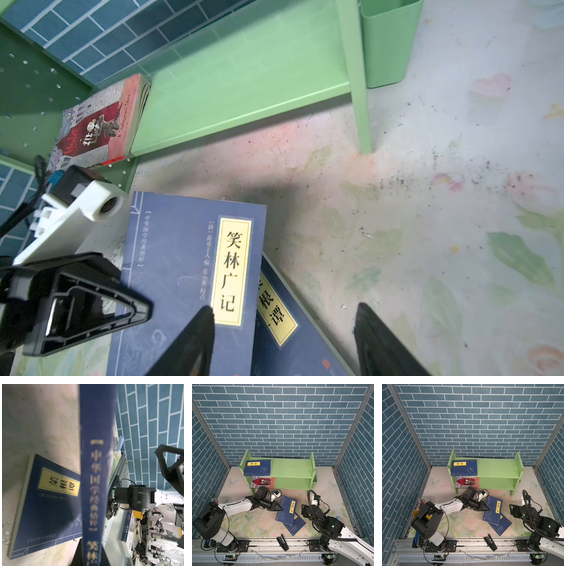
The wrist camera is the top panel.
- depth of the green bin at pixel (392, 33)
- Looks like 9.9in.
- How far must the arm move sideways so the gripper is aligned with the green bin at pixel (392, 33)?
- Looks like 5.2in to the right.
